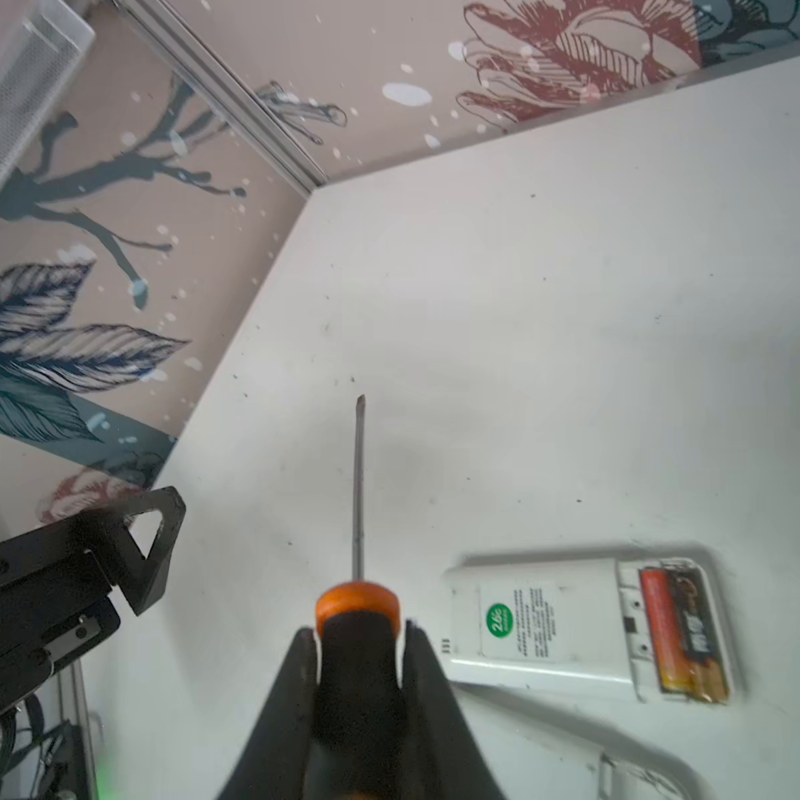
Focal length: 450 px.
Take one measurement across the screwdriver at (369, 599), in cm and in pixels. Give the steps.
True size ≈ 1.6 cm
Endpoints: (321, 596), (398, 601)
Apparent size = √((398 - 321)² + (601 - 596)²) = 77 px
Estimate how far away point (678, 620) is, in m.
0.185
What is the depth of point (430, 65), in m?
0.464
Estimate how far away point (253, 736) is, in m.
0.059
